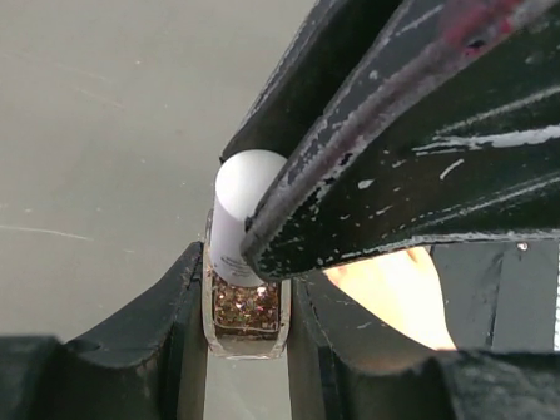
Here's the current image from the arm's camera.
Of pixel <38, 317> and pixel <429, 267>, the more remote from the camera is pixel <429, 267>.
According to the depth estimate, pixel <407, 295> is 37 centimeters from the camera.
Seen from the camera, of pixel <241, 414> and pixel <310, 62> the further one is pixel <241, 414>.
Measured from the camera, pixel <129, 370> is 5 centimeters away.
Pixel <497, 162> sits 7 centimeters from the camera.
